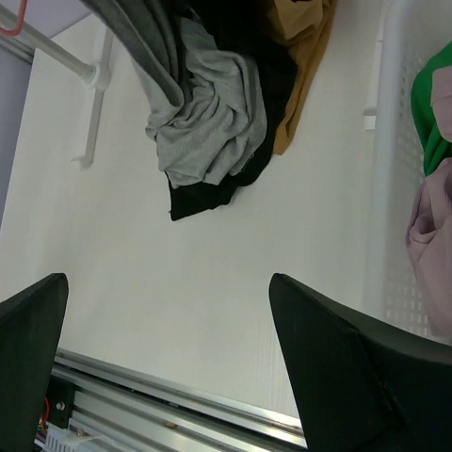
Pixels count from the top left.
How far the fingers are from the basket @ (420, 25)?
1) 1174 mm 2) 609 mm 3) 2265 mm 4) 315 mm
4

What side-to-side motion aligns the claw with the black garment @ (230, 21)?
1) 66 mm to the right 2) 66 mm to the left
1

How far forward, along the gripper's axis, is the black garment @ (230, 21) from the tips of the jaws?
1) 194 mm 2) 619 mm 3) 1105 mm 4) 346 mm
4

